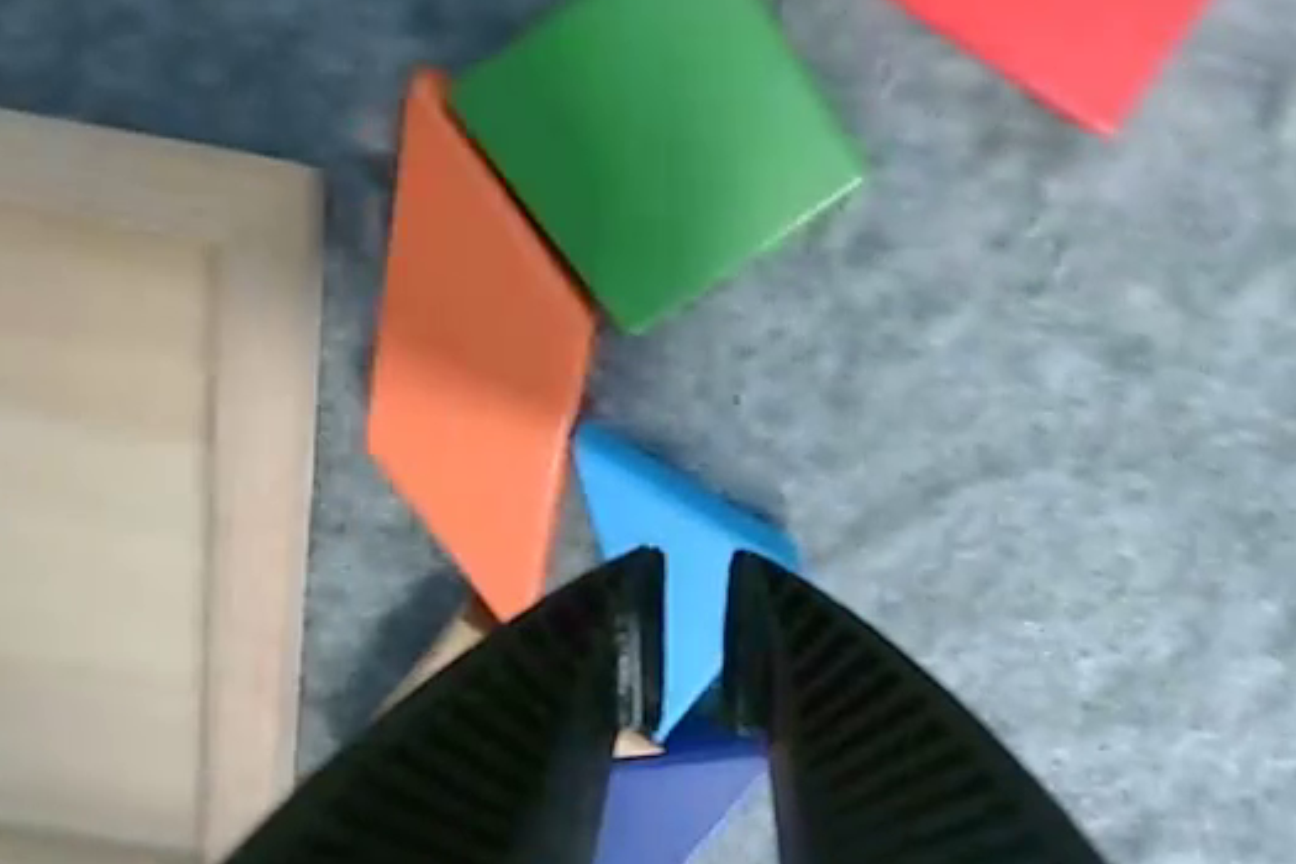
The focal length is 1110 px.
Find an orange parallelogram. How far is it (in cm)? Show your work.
Location: (482, 364)
Endpoints: (375, 333), (588, 359)
Size in pixels = sqrt((588 - 375)^2 + (359 - 333)^2) = 215 px
Real size: about 2.6 cm
Distance = focal length * real size / size in pixels = 1110 * 2.6 / 215 = 13.4 cm
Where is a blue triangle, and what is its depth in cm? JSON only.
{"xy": [662, 499], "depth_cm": 14.0}
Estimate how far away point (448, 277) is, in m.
0.132
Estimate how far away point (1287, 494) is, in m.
0.149
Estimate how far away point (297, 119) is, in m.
0.135
